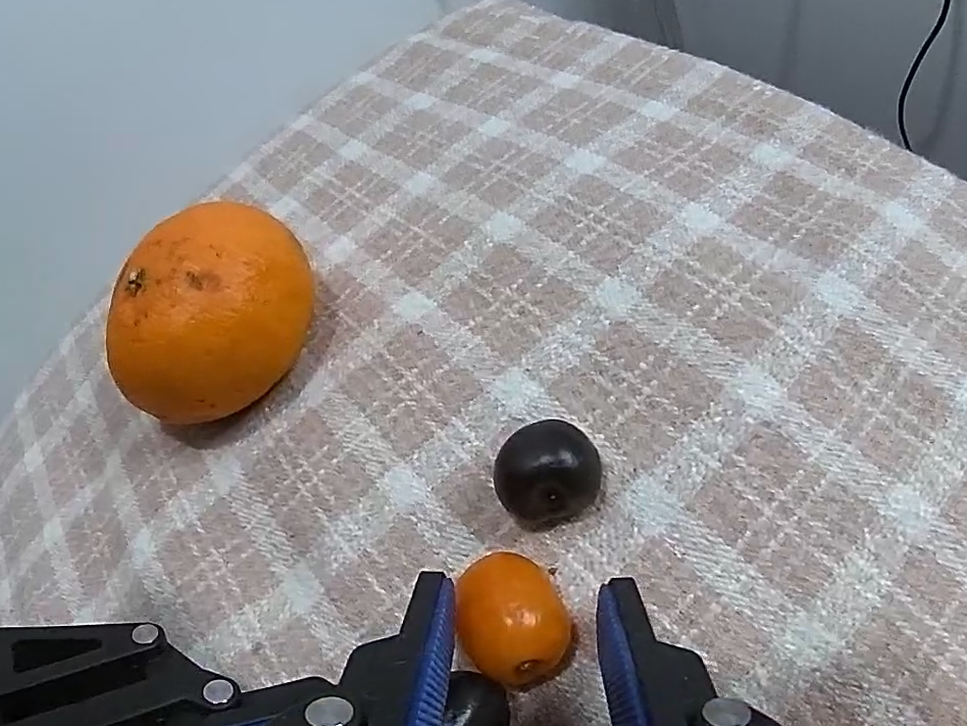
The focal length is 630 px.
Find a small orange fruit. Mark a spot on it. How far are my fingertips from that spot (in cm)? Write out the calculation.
Where the fingertips would meet: pixel (522, 610), depth ~ 12.9 cm
Small orange fruit: pixel (511, 613), depth ~ 12.0 cm
Forward = object depth - fingertip depth = 12.0 - 12.9 = -0.9 cm
Right of the fingertips ~ -0.2 cm
Down from the fingertips ~ -0.2 cm
Distance = sqrt(forward**2 + right**2 + down**2) = sqrt((-0.9)**2 + (-0.2)**2 + (-0.2)**2) = 0.9 cm
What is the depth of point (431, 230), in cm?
20.3
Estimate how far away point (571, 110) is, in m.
0.215
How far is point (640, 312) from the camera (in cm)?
16.6
